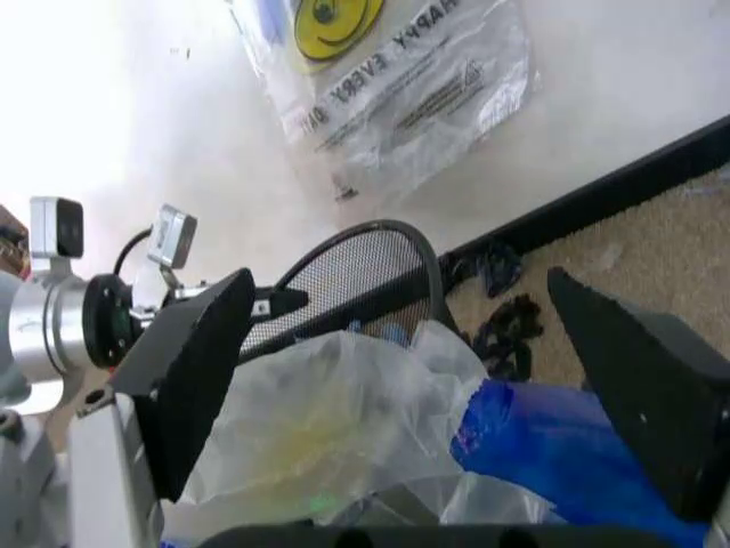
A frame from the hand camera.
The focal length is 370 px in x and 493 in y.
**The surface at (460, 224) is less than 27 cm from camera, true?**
No

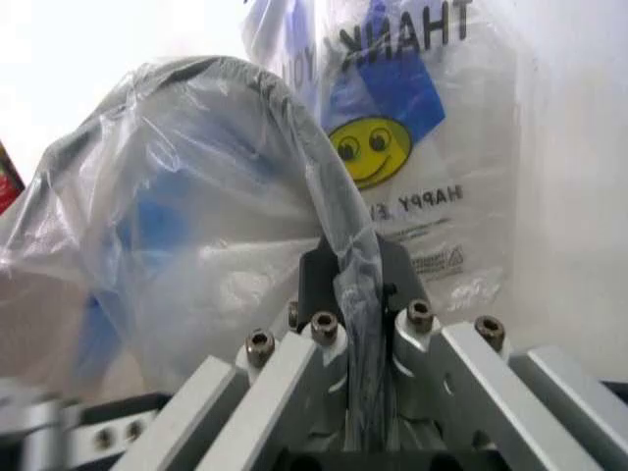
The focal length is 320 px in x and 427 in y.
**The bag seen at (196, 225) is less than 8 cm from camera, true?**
No

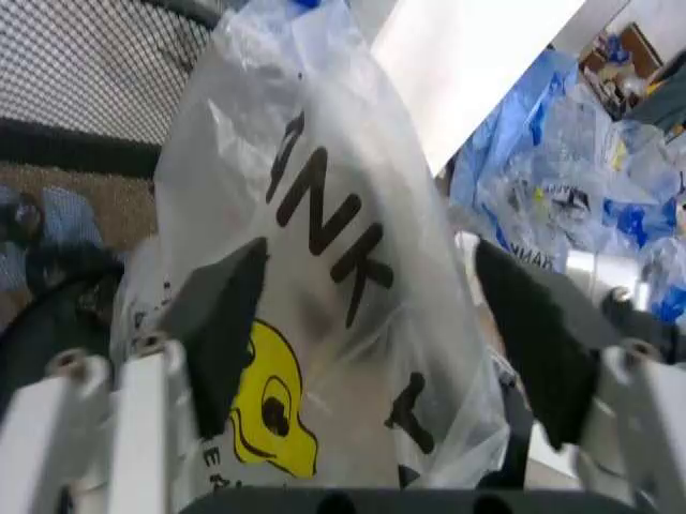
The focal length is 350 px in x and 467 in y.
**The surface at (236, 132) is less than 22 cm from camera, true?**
Yes

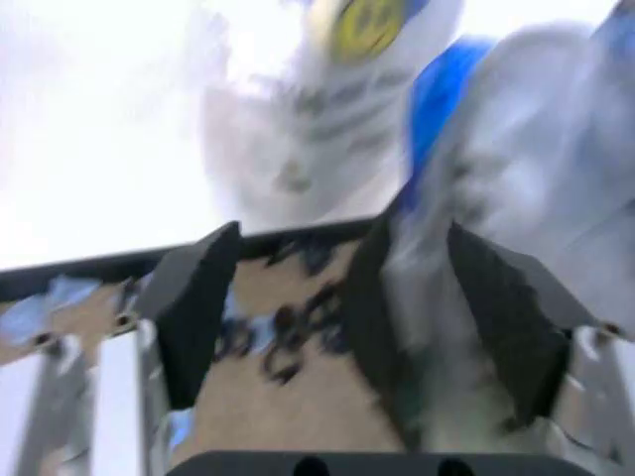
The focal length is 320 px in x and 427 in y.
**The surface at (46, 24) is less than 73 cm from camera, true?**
Yes

